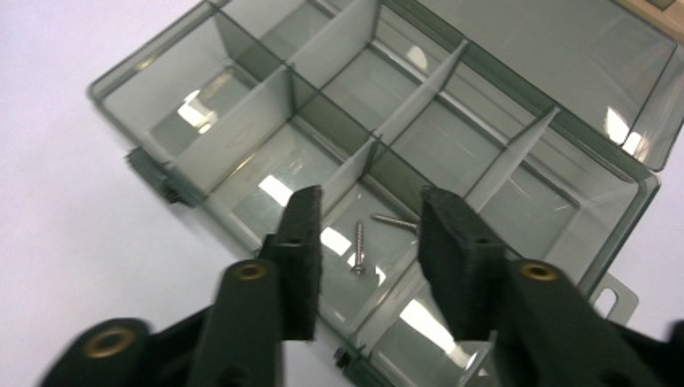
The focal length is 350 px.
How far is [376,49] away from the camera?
19.4 centimetres

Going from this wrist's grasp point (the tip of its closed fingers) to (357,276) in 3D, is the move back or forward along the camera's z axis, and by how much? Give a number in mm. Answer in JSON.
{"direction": "forward", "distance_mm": 47}

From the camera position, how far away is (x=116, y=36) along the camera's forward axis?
0.626 ft

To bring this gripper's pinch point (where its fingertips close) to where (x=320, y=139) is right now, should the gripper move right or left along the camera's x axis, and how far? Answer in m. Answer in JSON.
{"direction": "left", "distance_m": 0.019}

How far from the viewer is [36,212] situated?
0.533 feet

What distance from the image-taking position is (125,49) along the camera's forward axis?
0.620 feet

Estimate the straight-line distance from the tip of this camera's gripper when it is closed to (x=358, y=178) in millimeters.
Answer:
60

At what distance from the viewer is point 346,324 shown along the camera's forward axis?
6.05 inches

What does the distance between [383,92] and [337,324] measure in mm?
119

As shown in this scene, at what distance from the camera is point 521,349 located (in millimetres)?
61

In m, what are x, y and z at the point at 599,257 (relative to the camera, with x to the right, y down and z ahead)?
(0.097, 0.024, 0.130)

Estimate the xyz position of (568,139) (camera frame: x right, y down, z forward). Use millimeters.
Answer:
(100, -24, 154)

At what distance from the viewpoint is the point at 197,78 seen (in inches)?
7.26

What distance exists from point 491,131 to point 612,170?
0.184ft

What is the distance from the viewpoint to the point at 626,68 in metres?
0.197

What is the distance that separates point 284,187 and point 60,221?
0.343ft

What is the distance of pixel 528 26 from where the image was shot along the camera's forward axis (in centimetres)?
20.2

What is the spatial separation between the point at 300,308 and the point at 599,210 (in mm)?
161

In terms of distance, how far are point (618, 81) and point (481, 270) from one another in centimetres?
19.3

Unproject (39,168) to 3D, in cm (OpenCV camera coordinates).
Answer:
(-14.6, -1.2, 16.8)

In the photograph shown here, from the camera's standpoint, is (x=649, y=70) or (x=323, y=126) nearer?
(x=323, y=126)

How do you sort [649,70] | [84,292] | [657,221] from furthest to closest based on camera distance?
1. [649,70]
2. [657,221]
3. [84,292]

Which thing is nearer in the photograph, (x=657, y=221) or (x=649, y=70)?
(x=657, y=221)

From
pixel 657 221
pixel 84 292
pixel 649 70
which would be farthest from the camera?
pixel 649 70

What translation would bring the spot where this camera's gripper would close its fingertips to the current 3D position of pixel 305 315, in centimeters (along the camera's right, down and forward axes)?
(-1.6, 2.0, -3.7)

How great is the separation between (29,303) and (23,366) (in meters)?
0.025

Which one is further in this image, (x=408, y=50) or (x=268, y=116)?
(x=408, y=50)
